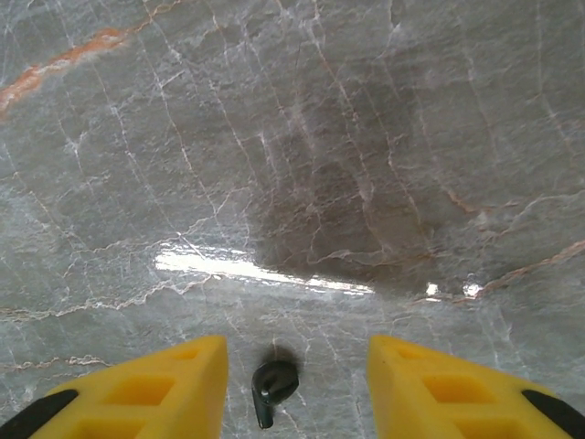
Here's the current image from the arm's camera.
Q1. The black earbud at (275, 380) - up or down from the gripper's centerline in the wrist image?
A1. Down.

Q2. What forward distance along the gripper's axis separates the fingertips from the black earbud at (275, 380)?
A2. About 2 cm.

